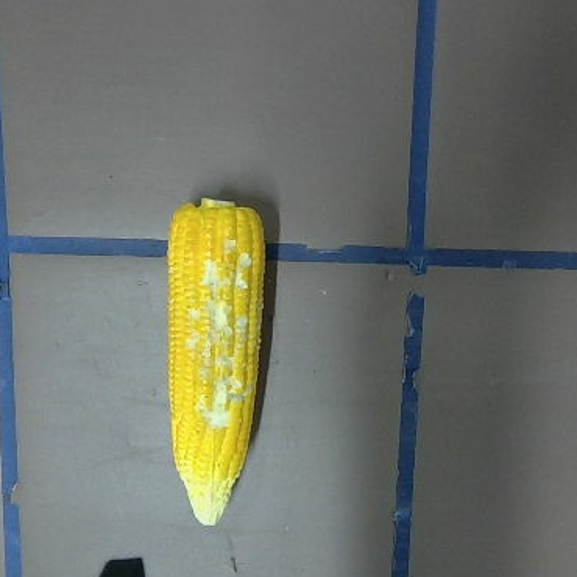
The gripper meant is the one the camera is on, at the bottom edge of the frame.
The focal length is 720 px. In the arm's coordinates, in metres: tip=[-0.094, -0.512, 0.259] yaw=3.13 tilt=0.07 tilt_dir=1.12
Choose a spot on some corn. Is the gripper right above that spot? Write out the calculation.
Corn: at (215, 236)
Where the gripper would land: (340, 336)
Gap right in the picture ≈ -0.064 m
Gap up in the picture ≈ 0.061 m
Picture right, in the arm's axes = (cos(yaw), sin(yaw)) = (cos(3.13), sin(3.13)) = (-1.000, 0.012)
Picture up, in the arm's axes = (-sin(yaw), cos(yaw)) = (-0.012, -1.000)
Move = gap right × picture right + gap up × picture up = -0.064 × (-1.000, 0.012) + 0.061 × (-0.012, -1.000) = (0.063, -0.062) m
Target = tip + move = (-0.094, -0.512) + (0.063, -0.062) = (-0.031, -0.574) m
Length of the move = √(0.063² + (-0.062)²) = 0.088 m
Lined up (within 0.02 m)? 0.088 ≥ 0.02, so no
